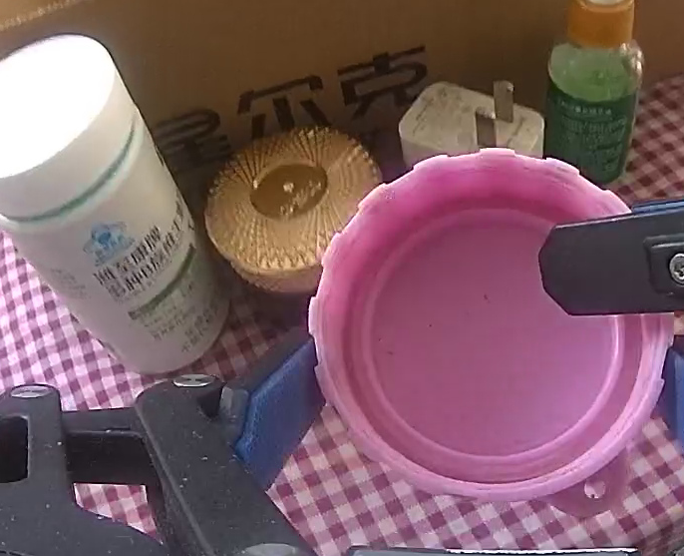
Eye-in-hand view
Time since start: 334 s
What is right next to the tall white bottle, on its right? The round gold-topped container is next to the white bottle.
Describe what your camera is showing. My gripper is around a pink plastic lid above a checked cloth, with a white bottle, a gold-topped container, a white plug adapter and a small green bottle in front of a cardboard box.
What's the distance to the green dropper bottle at (595, 81) from the camera position in inches? No need to be exact. Return JSON. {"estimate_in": 8}
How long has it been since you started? It has been 334 seconds since the start.
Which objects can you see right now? I can see a pink lid, a white bottle, a gold-topped container, a white plug adapter, a green bottle with an orange cap, a cardboard box and a checked cloth.
What depth would a depth sensor at the camera report for the pink plastic lid at (480, 340) in inches? No need to be exact. Return JSON. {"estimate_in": 6}
What's the depth to the white supplement bottle at (83, 192) in inches? No need to be exact. Return JSON. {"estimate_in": 7}
